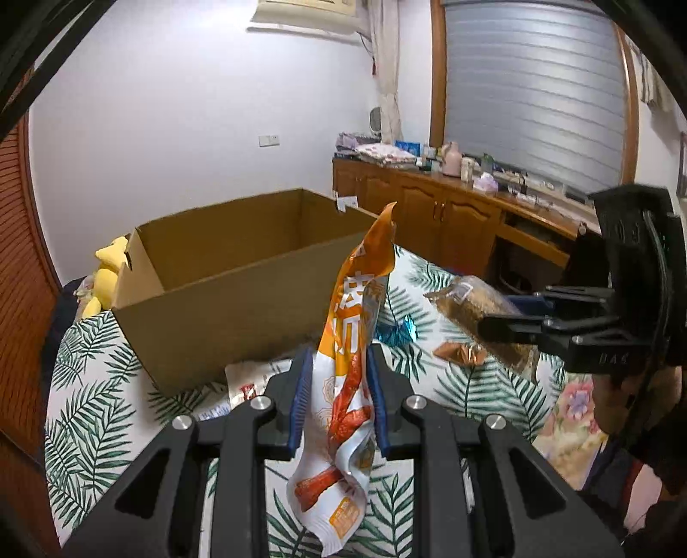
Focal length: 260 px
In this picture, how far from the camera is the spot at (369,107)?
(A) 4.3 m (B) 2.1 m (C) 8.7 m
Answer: B
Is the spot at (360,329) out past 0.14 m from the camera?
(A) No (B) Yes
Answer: A
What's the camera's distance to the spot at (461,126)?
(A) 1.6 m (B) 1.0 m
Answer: A
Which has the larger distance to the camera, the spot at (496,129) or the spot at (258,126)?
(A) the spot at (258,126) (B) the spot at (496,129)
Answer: A
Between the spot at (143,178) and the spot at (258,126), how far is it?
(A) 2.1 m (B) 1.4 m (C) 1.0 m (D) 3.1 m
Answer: C
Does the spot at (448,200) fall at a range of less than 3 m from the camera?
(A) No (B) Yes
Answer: B
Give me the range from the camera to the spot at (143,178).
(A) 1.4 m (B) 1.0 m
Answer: A
